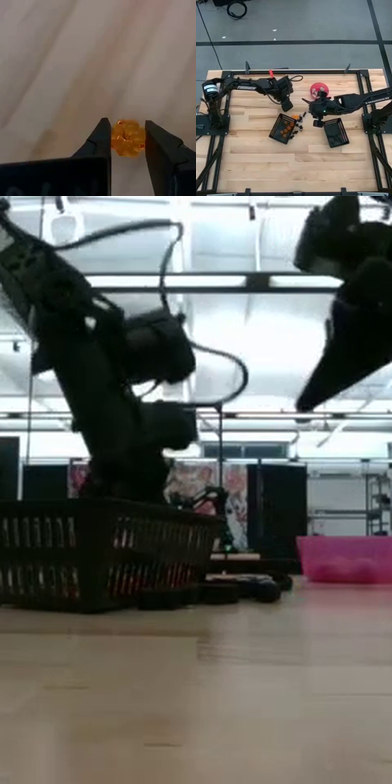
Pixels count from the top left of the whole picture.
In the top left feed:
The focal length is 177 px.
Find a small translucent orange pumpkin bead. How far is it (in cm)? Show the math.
Pixel: (128, 138)
Edges: (128, 120), (128, 156)
Size in the image = 156 - 120 = 36 px
Real size: about 2.2 cm
Depth = focal length * real size / size in the image = 177 * 2.2 / 36 = 10.8 cm
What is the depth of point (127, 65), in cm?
11.9
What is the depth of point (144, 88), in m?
0.12
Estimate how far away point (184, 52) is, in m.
0.12
